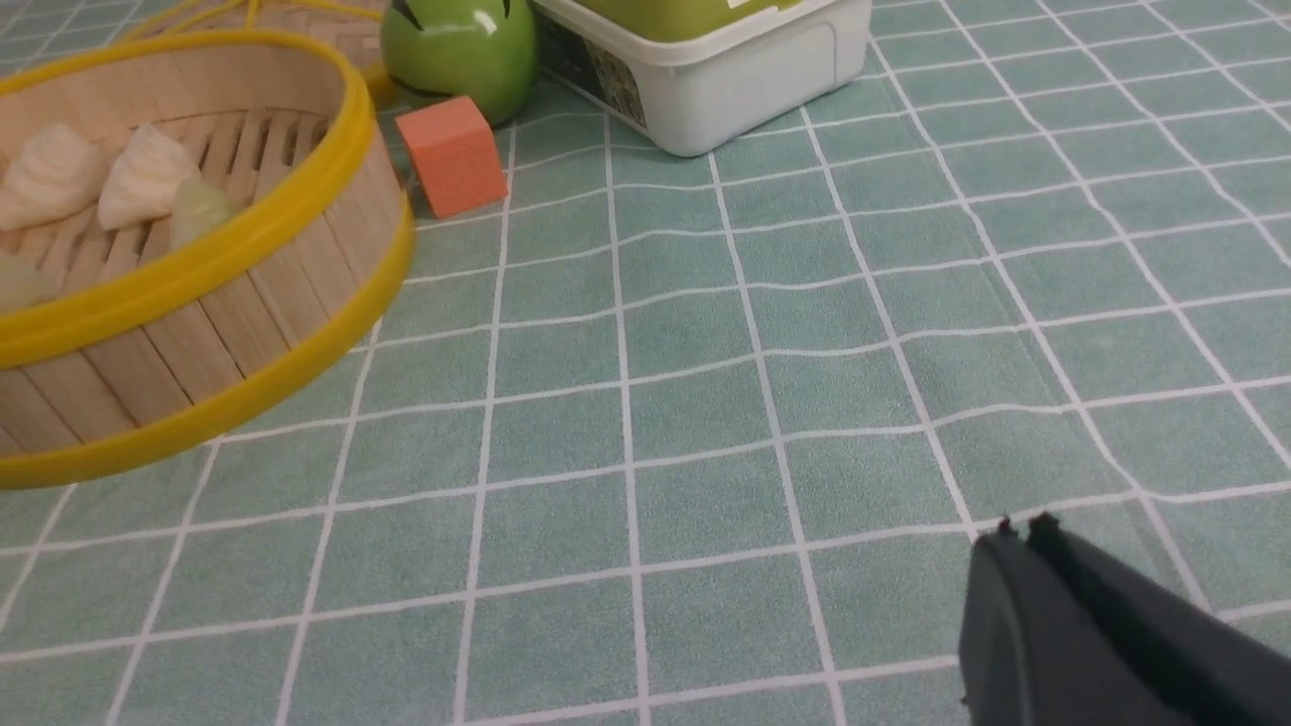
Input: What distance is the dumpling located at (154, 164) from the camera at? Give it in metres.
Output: 0.386 m.
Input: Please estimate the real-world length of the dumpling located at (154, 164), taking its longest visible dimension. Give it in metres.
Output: 0.045 m.
